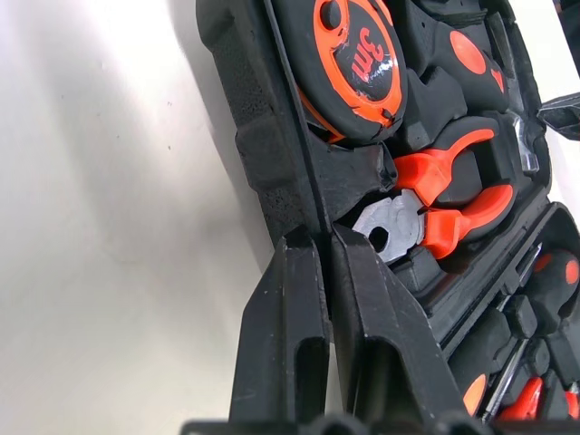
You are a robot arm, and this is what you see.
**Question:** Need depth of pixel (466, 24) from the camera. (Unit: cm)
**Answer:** About 20.4 cm.

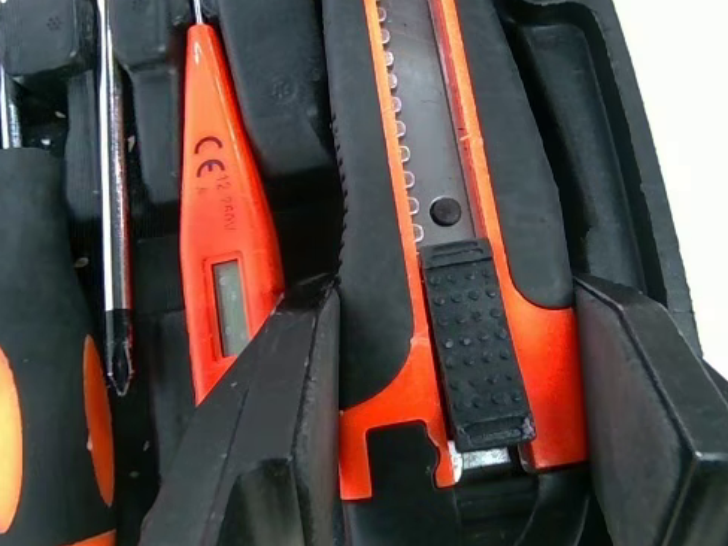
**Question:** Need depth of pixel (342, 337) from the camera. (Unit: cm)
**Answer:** About 9.7 cm.

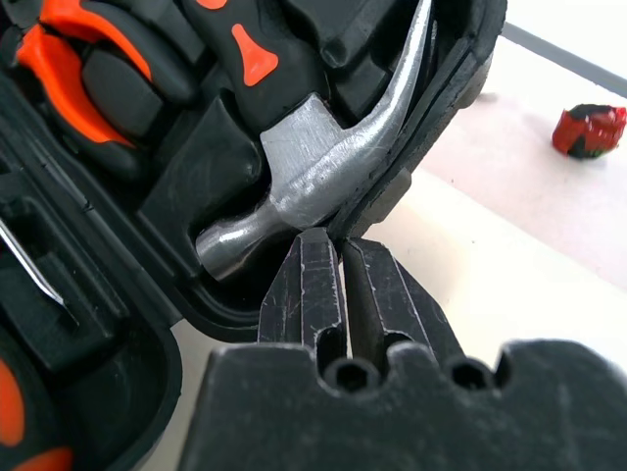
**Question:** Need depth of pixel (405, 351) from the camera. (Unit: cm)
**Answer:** About 6.2 cm.

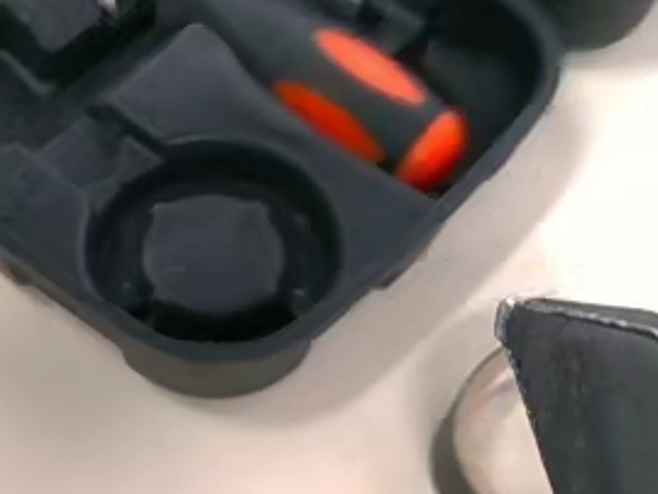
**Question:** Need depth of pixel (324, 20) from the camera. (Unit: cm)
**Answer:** About 26.3 cm.

